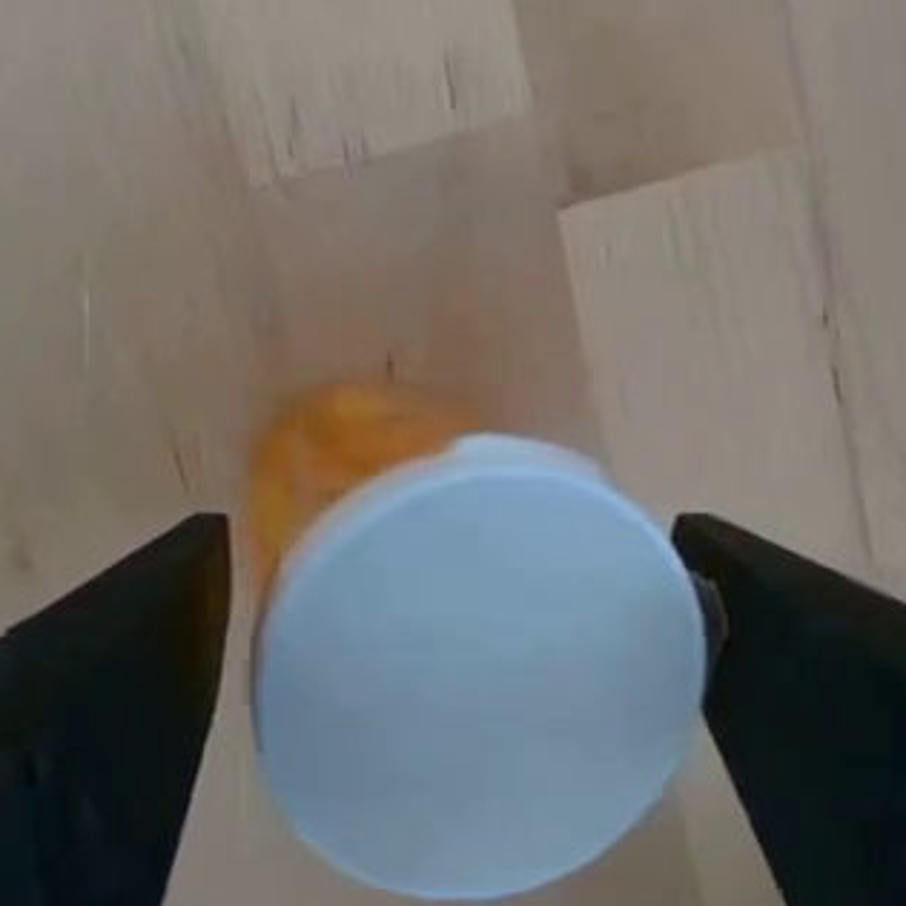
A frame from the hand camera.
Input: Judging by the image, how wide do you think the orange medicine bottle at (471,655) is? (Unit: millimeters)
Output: 42 mm.
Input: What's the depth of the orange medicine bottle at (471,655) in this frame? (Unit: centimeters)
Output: 8.2 cm.
